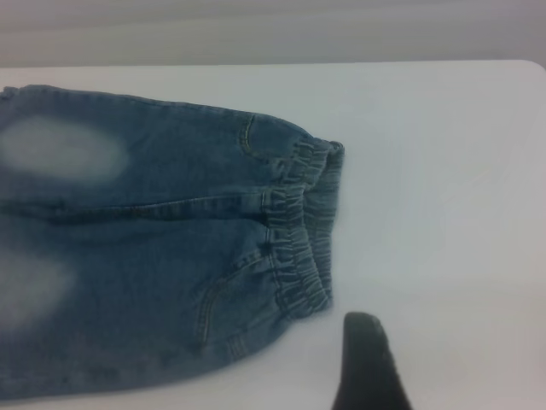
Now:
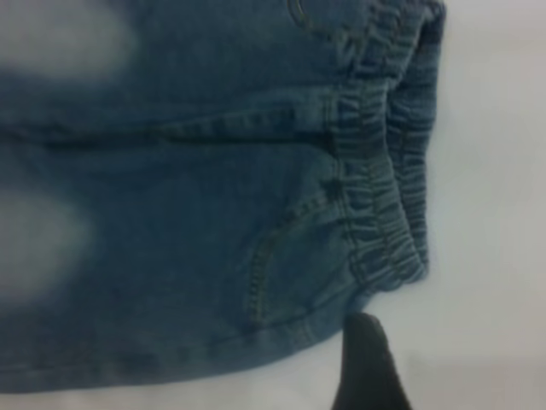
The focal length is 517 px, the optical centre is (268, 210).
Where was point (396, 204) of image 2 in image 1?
[309, 258]
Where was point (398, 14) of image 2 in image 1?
[312, 148]
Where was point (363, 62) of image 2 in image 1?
[289, 175]
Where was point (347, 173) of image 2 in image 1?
[276, 238]
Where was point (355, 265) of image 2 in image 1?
[279, 298]
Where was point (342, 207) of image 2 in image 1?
[271, 260]
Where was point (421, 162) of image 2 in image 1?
[327, 236]
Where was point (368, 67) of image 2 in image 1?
[293, 178]
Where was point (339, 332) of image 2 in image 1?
[266, 347]
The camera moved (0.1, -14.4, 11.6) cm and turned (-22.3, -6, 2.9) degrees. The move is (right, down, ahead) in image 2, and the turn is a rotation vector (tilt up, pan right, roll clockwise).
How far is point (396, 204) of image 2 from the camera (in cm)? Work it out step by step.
Same point in image 1: (309, 258)
Lens distortion: small
With the camera's turn undone = (309, 258) rotated by (22.3, 6, -2.9) degrees = (365, 47)
Shift in y = 47 - 204 = -157 px
Pixels from centre = 47 - 210 = -163 px
Depth = (focal length × move down - pixels from centre × move ahead) / shift = (517 × (-14.4) - (-163) × 11.6) / (-157) = (-7444.8 - (-1890.8)) / (-157) = -5554 / (-157) = 35.4 cm
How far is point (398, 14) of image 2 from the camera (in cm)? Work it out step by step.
Same point in image 1: (312, 148)
Lens distortion: small
With the camera's turn undone = (312, 148) rotated by (22.3, 6, -2.9) degrees = (369, -85)
Shift in y = -85 - 14 = -99 px
Pixels from centre = -85 - 210 = -295 px
Depth = (focal length × move down - pixels from centre × move ahead) / shift = (517 × (-14.4) - (-295) × 11.6) / (-99) = (-7444.8 - (-3422)) / (-99) = -4022.8 / (-99) = 40.6 cm
